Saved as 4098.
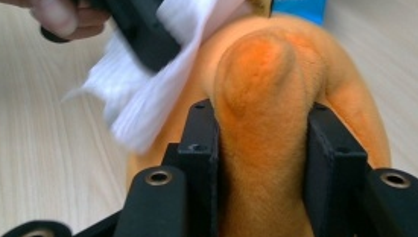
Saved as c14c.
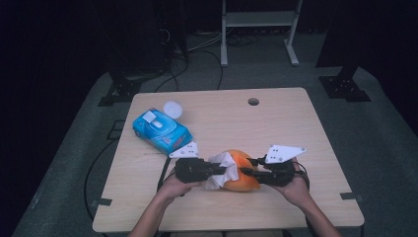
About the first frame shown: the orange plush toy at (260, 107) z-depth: 8.2 cm
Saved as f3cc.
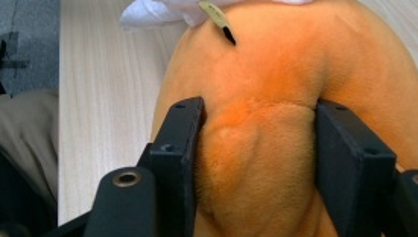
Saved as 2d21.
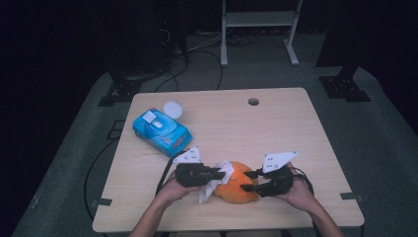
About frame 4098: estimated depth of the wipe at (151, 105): 12.4 cm
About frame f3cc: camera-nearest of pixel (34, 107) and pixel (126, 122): pixel (126, 122)
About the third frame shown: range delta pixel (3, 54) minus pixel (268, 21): 123.1 cm
